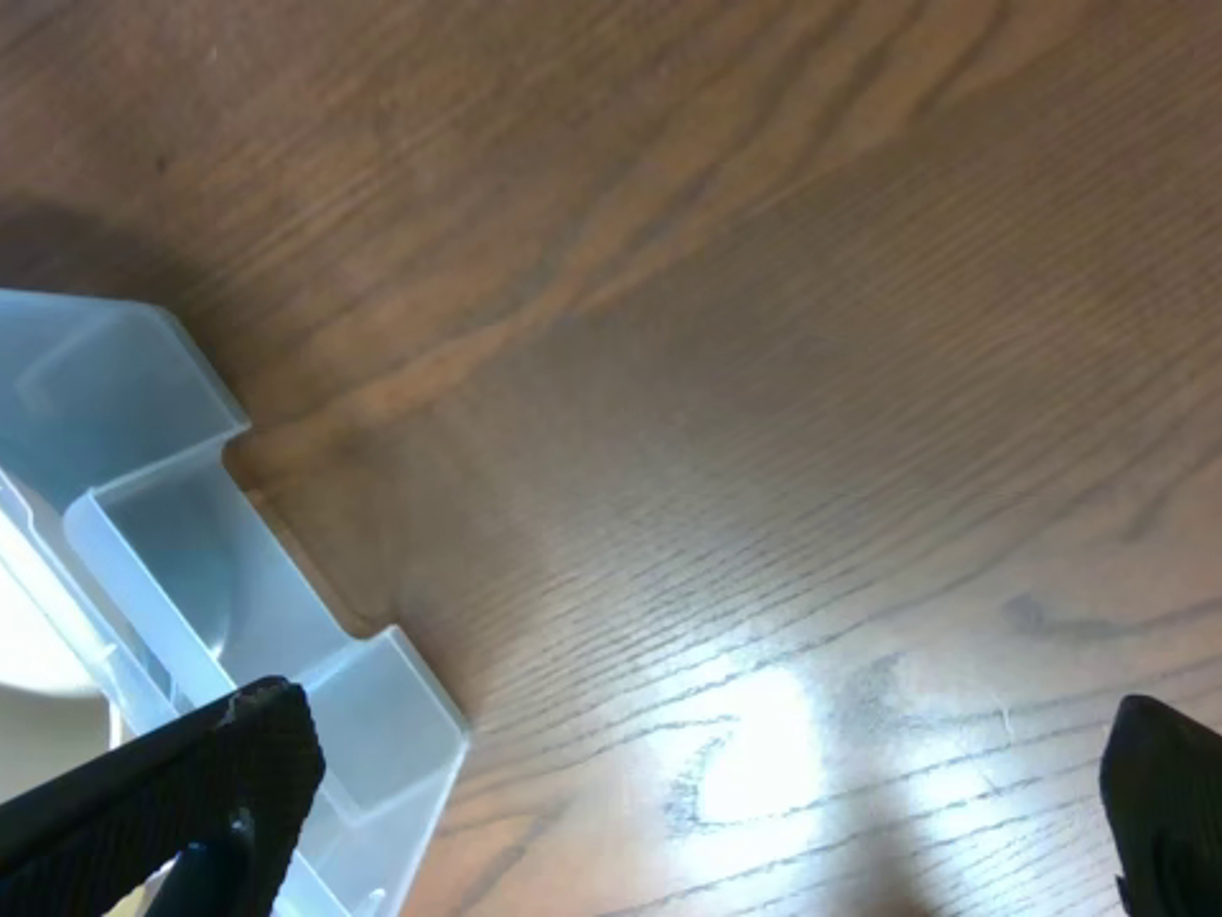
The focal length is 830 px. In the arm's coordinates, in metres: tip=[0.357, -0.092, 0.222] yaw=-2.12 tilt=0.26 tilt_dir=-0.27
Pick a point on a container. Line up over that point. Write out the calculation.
Container: pixel (70, 419)
Spot straight below the gripper: (745, 436)
Gap right in the image ~ -0.226 m
Gap up in the image ~ 0.013 m
Image right, in the arm's axes = (cos(yaw), sin(yaw)) = (cos(-2.12), sin(-2.12)) = (-0.522, -0.853)
Image up, in the arm's axes = (-sin(yaw), cos(yaw)) = (0.853, -0.522)
Move = gap right * image right + gap up * image up = -0.226 * (-0.522, -0.853) + 0.013 * (0.853, -0.522) = (0.129, 0.186) m
New position = tip + move = (0.357, -0.092) + (0.129, 0.186) = (0.486, 0.094) m
Distance to move = sqrt(0.129**2 + 0.186**2) = 0.226 m
Lined up before moving (within 0.02 m)? 0.226 >= 0.02, so no
